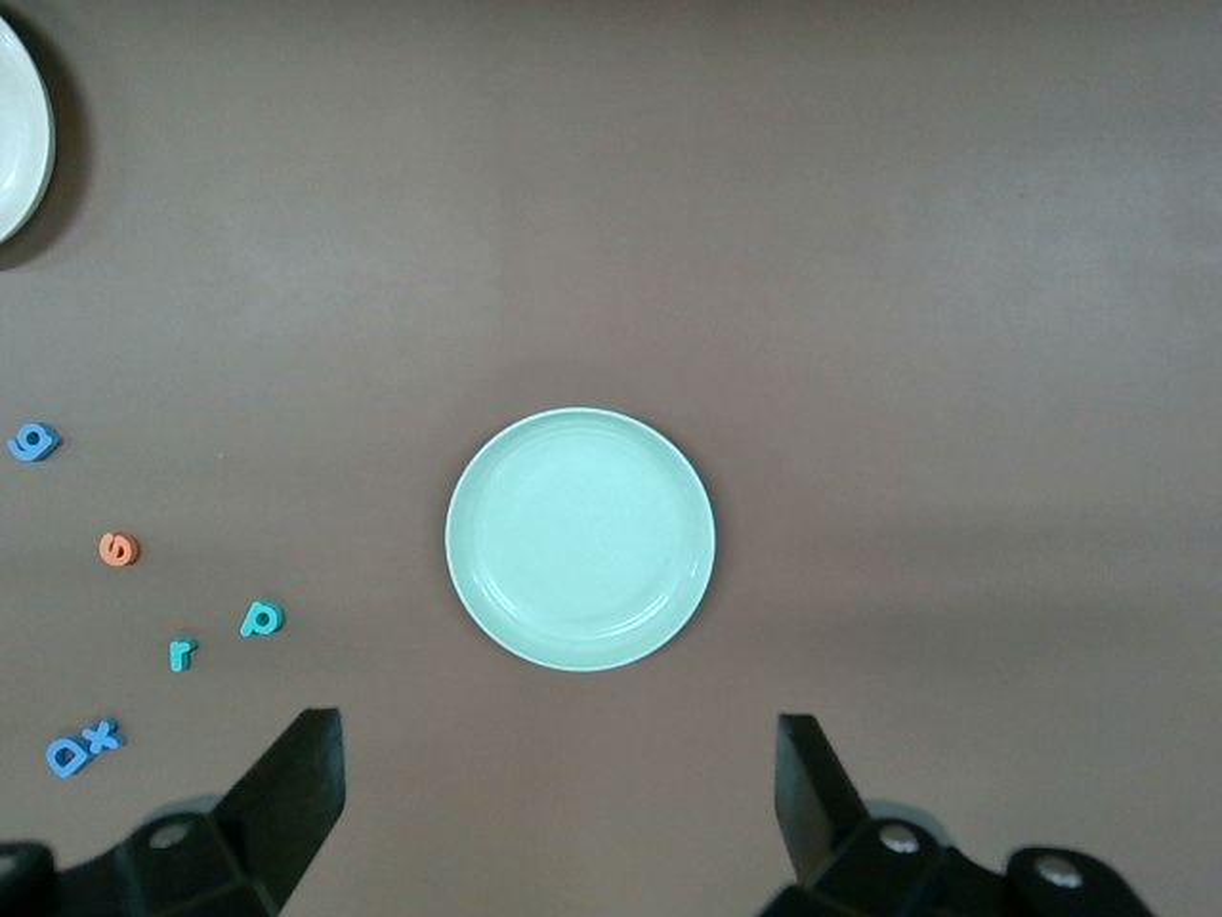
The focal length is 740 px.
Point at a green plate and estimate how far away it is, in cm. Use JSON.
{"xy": [583, 541], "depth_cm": 56.2}
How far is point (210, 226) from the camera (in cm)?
55.1
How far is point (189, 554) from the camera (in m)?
0.584
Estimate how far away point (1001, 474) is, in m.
0.551
